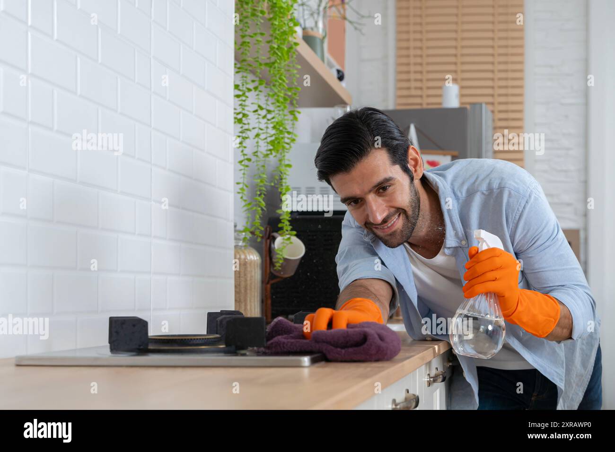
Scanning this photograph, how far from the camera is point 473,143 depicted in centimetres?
403

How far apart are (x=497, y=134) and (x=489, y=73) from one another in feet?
1.41

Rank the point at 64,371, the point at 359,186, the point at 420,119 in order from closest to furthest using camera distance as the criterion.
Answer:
1. the point at 64,371
2. the point at 359,186
3. the point at 420,119

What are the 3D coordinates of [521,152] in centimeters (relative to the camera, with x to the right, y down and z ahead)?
(139, -47, 441)

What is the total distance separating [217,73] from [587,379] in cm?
124

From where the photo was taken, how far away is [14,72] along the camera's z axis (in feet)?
3.61

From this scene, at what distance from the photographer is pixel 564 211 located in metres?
4.27

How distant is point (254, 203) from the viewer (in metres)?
2.32

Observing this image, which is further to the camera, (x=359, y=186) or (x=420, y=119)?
(x=420, y=119)

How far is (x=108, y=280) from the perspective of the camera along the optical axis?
1.35 m

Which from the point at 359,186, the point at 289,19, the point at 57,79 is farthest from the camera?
the point at 289,19

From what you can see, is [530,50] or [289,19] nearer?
[289,19]

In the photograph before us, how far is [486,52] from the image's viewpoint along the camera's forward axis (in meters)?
4.50

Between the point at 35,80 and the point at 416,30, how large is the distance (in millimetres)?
3790

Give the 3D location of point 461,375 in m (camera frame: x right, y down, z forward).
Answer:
(0.37, 0.36, 1.66)

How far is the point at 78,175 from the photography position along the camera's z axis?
126 cm

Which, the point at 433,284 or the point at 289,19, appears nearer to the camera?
the point at 433,284

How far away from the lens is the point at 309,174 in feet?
9.57

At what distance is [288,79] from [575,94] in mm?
2460

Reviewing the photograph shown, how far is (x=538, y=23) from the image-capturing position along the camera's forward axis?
4457 mm

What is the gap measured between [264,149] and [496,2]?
2536mm

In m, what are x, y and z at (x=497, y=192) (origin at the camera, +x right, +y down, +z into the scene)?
(0.42, -0.07, 1.49)

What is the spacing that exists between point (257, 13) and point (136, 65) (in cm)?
74
